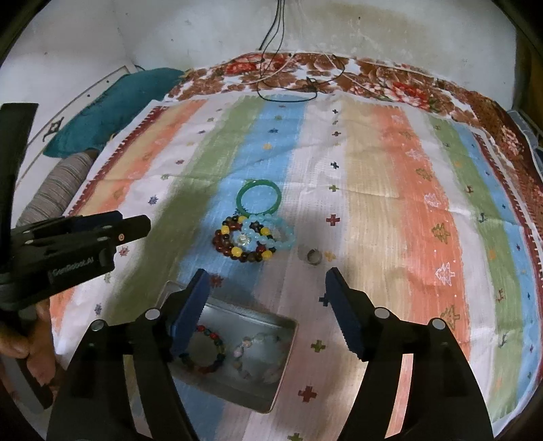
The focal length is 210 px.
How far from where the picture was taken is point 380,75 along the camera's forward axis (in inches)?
21.90

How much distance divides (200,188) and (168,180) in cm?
8.6

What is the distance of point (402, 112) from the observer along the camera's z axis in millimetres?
468

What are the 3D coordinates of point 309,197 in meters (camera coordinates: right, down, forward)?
(0.059, -0.037, 0.318)

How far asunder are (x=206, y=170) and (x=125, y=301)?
0.285 metres

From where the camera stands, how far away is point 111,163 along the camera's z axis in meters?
0.486

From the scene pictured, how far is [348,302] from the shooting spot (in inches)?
3.30

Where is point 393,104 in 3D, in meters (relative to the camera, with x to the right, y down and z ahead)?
(0.383, -0.369, 0.497)

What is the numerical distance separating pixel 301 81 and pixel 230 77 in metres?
0.293

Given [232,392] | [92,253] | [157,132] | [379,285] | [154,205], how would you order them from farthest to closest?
1. [157,132]
2. [154,205]
3. [379,285]
4. [232,392]
5. [92,253]

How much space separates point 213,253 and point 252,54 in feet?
2.932

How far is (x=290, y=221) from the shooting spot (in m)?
0.300

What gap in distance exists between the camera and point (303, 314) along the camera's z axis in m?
0.223

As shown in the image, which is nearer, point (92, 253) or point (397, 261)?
point (92, 253)

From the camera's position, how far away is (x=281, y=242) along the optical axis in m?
0.279

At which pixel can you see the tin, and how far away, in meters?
(268,390), 0.171 meters

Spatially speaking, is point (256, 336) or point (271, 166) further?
point (271, 166)

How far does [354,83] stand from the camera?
56.2 cm
